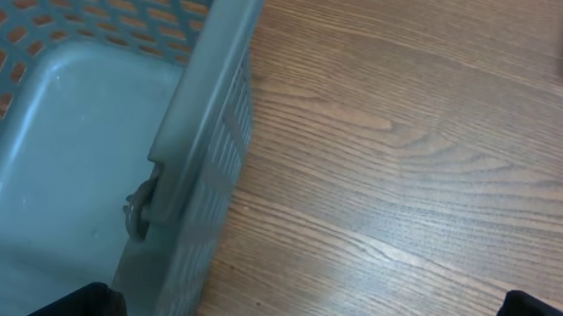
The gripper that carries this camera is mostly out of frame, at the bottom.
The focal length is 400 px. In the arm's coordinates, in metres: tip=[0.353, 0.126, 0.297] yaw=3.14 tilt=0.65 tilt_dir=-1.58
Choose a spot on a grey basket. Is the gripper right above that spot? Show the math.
Grey basket: at (60, 51)
Going straight down, the gripper lands at: (302, 263)
Error right in the picture: about -0.247 m
Error up in the picture: about 0.208 m
Picture right, in the arm's axes = (cos(yaw), sin(yaw)) = (cos(3.14), sin(3.14)) = (-1.000, 0.002)
Picture up, in the arm's axes = (-sin(yaw), cos(yaw)) = (-0.002, -1.000)
Move = error right * picture right + error up * picture up = -0.247 * (-1.000, 0.002) + 0.208 * (-0.002, -1.000) = (0.247, -0.208) m
New position = tip + move = (0.353, 0.126) + (0.247, -0.208) = (0.600, -0.082) m
Length of the move = sqrt(0.247^2 + (-0.208)^2) = 0.323 m
Lined up (within 0.02 m)? 0.323 >= 0.02, so no
